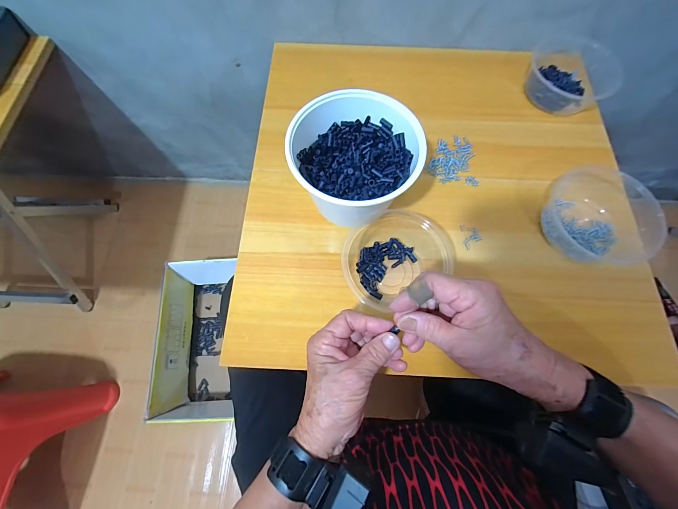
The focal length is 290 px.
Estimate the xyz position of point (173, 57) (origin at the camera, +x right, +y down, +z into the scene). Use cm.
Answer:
(-35.4, -42.1, 62.0)

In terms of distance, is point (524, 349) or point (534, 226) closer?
point (524, 349)

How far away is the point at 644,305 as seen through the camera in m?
0.402

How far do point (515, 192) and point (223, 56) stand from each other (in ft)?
2.075

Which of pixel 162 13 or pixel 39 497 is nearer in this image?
pixel 162 13

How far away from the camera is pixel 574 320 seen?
0.393 m

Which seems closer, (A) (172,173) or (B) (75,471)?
(B) (75,471)

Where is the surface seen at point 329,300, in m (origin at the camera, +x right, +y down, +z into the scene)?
(-0.013, 0.064, 0.401)

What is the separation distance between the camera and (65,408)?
69.8 centimetres

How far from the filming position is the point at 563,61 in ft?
1.750

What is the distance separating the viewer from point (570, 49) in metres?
0.546

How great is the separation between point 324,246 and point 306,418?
23.2cm

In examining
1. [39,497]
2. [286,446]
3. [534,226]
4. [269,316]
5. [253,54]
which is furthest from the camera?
[39,497]

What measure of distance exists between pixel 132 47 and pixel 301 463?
0.812 metres

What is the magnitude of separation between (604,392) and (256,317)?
14.27 inches

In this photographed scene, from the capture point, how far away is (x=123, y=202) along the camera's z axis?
1.043m

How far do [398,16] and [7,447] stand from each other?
112.0 cm

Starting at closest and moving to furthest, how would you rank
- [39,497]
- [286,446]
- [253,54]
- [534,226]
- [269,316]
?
[286,446], [269,316], [534,226], [253,54], [39,497]

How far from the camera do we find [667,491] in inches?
8.66

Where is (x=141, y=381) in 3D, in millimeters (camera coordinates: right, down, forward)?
(-577, 372, 845)

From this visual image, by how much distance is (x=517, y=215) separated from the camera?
449 mm

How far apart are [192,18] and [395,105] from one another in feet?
1.517

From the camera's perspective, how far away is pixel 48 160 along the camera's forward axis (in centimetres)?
97.5
